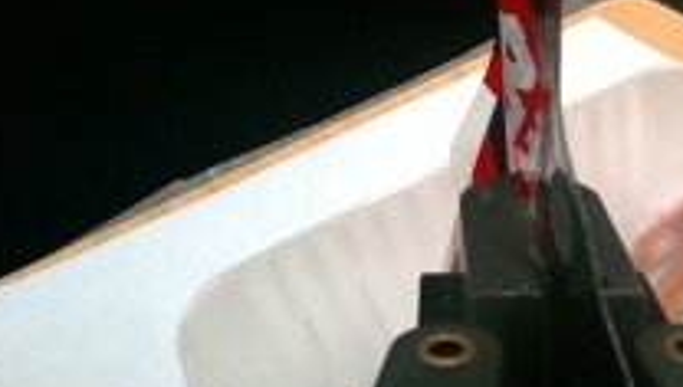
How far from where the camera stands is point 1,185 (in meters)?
1.124

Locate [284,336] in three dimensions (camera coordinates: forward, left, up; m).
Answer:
(0.279, 0.021, -0.054)

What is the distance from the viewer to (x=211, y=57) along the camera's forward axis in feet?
3.822

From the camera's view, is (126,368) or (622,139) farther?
(126,368)

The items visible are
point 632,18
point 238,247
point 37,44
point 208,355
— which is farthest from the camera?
point 37,44

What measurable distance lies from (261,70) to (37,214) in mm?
405

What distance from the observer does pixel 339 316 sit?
0.942 ft

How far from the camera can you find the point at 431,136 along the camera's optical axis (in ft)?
1.458

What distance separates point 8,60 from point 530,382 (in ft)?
3.572

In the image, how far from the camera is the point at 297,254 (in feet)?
0.887

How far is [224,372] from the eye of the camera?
0.261 meters

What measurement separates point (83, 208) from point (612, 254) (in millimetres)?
1200

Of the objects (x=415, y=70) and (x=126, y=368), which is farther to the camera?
(x=415, y=70)

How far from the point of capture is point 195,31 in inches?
44.64

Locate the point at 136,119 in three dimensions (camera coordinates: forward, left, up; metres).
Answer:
(1.162, 0.307, 0.114)

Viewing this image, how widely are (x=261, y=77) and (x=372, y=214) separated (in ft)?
3.242

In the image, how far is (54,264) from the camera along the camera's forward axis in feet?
1.497

